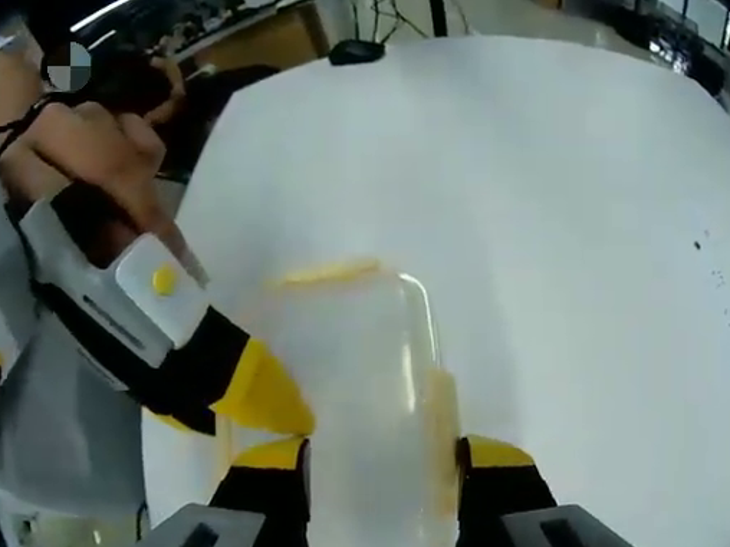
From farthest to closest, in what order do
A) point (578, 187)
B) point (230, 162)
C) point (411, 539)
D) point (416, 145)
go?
point (230, 162), point (416, 145), point (578, 187), point (411, 539)

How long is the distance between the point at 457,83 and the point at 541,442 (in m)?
0.410

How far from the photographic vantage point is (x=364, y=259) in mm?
240

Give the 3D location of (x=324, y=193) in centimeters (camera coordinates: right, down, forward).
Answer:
(-4.0, -7.8, 28.4)

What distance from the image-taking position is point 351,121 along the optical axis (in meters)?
0.335

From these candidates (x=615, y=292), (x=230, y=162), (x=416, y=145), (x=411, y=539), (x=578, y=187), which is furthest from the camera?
(x=230, y=162)

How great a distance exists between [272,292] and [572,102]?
42.8 centimetres

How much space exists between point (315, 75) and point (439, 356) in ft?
1.586

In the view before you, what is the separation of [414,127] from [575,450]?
33.4 cm

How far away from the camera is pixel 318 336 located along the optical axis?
21.9 cm

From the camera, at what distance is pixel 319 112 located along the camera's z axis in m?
0.364

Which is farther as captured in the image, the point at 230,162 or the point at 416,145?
the point at 230,162

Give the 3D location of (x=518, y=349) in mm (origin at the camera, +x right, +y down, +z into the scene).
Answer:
(102, 50, 181)

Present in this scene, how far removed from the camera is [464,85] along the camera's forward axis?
0.333 m

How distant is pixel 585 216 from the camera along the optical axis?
212mm

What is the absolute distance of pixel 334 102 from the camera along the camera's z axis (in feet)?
1.208

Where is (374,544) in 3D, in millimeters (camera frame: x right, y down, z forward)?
(4, 179, 142)

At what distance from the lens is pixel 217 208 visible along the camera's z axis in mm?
320

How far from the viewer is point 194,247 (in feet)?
0.988

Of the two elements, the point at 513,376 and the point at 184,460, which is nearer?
the point at 513,376

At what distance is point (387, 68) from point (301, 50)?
52.31 inches

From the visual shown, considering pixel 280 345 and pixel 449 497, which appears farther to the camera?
pixel 280 345

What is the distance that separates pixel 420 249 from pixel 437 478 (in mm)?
167
